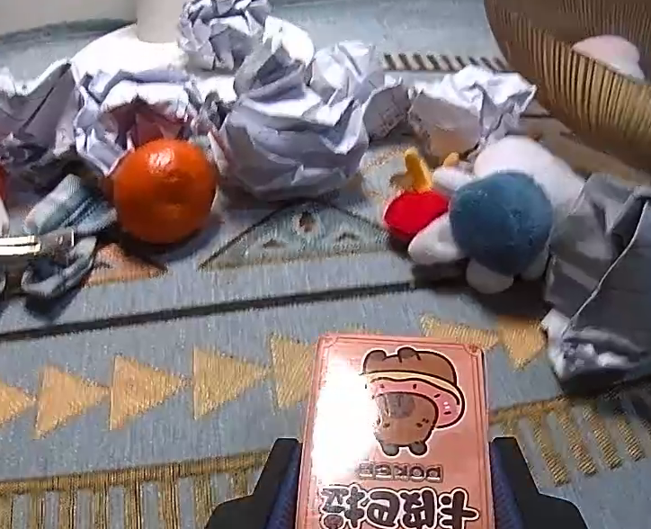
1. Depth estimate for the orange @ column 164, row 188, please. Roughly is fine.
In camera coordinates, the orange @ column 164, row 188 has a depth of 20 cm.
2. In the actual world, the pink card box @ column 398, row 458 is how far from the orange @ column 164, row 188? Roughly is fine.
Measured in 3D, the distance from the pink card box @ column 398, row 458 to the orange @ column 164, row 188 is 14 cm.
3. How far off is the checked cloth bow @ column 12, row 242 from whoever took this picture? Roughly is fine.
The estimated depth of the checked cloth bow @ column 12, row 242 from the camera is 19 cm.
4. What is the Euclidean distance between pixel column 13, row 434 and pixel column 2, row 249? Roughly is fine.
Straight-line distance, pixel column 13, row 434 to pixel column 2, row 249: 7 cm.
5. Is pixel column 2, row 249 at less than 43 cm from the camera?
yep
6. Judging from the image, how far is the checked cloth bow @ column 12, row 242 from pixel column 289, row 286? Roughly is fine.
The direct distance between the checked cloth bow @ column 12, row 242 and pixel column 289, row 286 works out to 11 cm.
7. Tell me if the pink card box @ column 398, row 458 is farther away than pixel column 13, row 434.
nope
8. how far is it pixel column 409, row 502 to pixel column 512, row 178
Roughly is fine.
The real-world distance between pixel column 409, row 502 and pixel column 512, row 178 is approximately 13 cm.
